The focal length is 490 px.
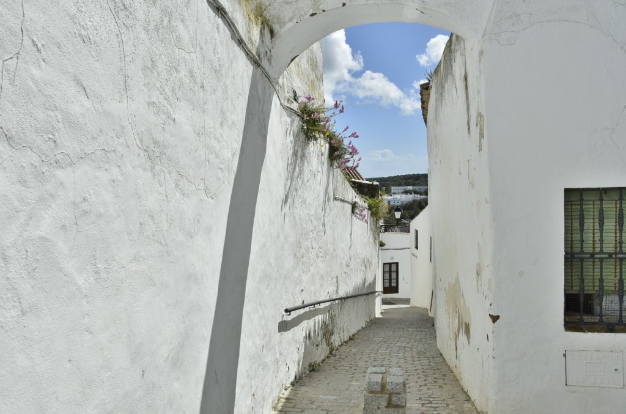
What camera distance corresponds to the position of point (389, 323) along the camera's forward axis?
1258 cm

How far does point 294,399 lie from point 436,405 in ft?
4.41

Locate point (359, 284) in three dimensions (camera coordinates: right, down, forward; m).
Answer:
(1.06, 1.79, 11.22)

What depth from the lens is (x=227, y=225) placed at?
127 inches

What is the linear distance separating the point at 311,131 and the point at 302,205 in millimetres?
892

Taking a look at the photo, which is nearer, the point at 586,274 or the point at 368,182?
the point at 586,274

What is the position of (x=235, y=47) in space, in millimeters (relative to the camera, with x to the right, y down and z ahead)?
(-531, -1087, 3322)

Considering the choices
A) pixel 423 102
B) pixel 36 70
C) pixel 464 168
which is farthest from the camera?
pixel 423 102

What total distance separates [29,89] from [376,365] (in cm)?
574

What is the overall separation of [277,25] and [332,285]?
4.77 m

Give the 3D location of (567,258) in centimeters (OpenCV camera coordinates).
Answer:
(201, 41, 386)

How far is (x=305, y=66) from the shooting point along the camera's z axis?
641cm

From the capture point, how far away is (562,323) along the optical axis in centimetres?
374

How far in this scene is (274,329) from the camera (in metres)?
4.60

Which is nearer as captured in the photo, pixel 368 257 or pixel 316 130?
pixel 316 130

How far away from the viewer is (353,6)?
3967 millimetres

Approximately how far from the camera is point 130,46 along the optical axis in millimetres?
2010

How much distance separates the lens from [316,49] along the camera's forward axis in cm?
744

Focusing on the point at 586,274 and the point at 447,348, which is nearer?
the point at 586,274

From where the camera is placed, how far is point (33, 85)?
1475 millimetres

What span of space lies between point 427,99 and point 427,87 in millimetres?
491

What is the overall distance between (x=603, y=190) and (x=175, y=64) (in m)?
3.32

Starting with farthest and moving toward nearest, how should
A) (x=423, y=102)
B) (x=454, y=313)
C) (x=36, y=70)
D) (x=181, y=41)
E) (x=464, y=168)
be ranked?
(x=423, y=102) > (x=454, y=313) > (x=464, y=168) > (x=181, y=41) > (x=36, y=70)
